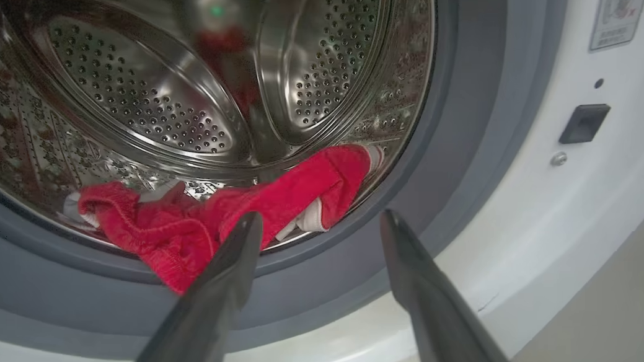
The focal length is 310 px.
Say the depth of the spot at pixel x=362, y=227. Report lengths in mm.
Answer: Approx. 234 mm.
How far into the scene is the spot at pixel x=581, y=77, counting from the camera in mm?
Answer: Approx. 137 mm.
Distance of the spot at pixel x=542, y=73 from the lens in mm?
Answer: Approx. 128 mm.
